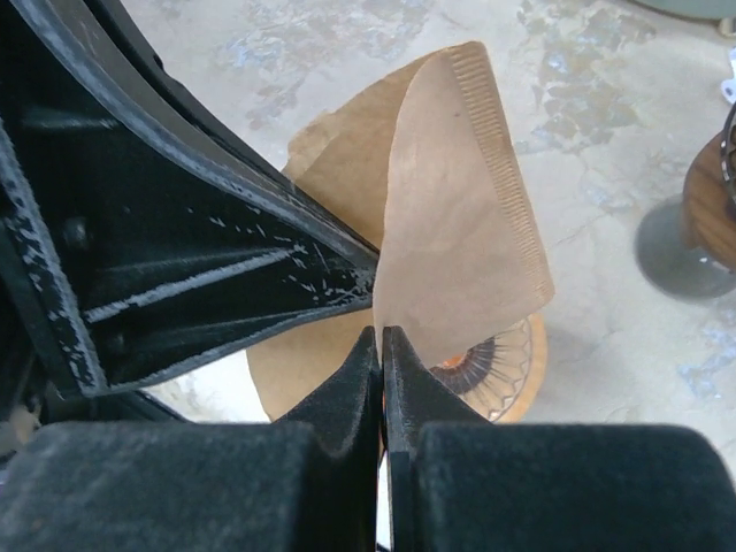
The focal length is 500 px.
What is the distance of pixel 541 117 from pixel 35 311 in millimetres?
448

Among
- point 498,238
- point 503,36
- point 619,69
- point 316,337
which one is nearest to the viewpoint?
point 498,238

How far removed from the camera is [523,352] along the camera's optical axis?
0.291 metres

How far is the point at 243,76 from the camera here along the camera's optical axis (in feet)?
1.779

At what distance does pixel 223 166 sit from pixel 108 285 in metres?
0.037

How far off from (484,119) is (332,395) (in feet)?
0.256

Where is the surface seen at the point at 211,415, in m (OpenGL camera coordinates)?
(-0.151, -0.135, -0.484)

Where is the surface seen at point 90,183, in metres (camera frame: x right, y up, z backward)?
(-0.055, 0.018, -0.100)

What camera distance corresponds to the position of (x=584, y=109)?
44.7 centimetres

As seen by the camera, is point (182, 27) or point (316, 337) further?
point (182, 27)

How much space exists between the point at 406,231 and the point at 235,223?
41 mm

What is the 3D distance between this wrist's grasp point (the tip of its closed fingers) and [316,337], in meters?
0.030

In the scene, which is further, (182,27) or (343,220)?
(182,27)

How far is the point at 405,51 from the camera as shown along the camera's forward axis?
1.646 ft

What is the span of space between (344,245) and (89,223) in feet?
0.189

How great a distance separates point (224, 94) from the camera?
54.4cm

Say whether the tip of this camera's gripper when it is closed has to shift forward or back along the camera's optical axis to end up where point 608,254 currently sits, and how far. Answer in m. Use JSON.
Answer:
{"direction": "forward", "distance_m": 0.271}

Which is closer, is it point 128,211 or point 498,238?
point 128,211

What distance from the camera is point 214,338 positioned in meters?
0.130

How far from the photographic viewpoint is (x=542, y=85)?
1.511 feet

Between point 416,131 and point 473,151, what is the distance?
1.8 cm

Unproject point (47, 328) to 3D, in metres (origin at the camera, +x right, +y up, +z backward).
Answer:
(-0.065, -0.011, -0.104)

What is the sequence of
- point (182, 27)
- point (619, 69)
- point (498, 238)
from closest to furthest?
point (498, 238) < point (619, 69) < point (182, 27)

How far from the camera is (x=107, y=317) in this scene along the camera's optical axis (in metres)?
0.114

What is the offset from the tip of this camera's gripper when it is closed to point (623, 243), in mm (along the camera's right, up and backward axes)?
(215, 46, -270)

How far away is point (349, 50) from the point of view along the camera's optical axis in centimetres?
51.7

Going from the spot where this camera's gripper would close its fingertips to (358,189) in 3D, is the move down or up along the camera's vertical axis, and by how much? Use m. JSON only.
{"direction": "up", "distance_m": 0.040}
